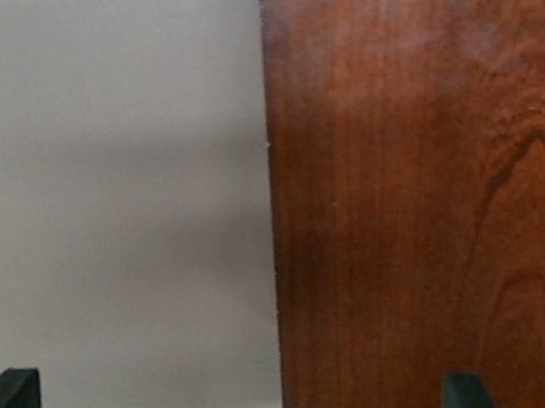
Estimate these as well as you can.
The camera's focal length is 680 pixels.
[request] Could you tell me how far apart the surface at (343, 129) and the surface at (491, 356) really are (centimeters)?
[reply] 17.6 cm.
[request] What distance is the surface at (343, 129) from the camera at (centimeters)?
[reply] 38.5 cm.
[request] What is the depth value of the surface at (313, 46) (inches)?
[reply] 14.5 in.
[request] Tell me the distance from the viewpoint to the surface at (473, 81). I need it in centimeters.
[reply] 37.9 cm.
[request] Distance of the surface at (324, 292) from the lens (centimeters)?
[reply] 41.7 cm.
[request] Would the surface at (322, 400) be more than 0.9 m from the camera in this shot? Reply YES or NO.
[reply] NO.
